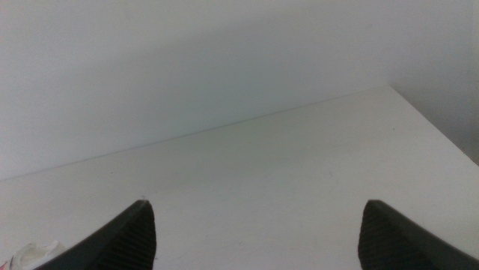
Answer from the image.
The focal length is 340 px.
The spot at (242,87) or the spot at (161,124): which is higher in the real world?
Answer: The spot at (242,87).
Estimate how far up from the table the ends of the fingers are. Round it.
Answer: 18 cm.
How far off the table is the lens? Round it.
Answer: 26 cm.
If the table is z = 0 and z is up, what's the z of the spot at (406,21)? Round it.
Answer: 11 cm.
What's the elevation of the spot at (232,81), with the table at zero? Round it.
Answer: 8 cm.
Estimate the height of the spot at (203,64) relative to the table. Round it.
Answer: 13 cm.
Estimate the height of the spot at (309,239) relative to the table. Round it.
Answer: 0 cm.
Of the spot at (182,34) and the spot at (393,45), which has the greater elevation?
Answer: The spot at (182,34).
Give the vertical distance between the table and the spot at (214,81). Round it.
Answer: 9 cm.
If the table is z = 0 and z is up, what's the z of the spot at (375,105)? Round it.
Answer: 0 cm.
